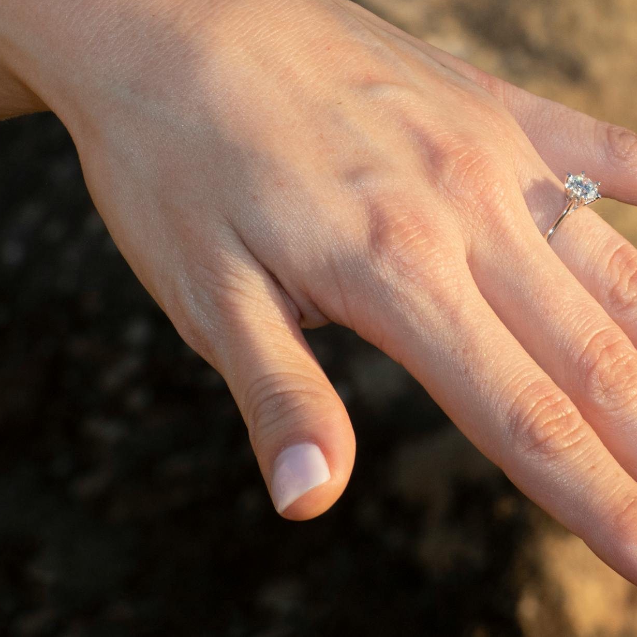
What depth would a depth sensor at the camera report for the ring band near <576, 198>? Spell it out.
Twenty-five centimetres.
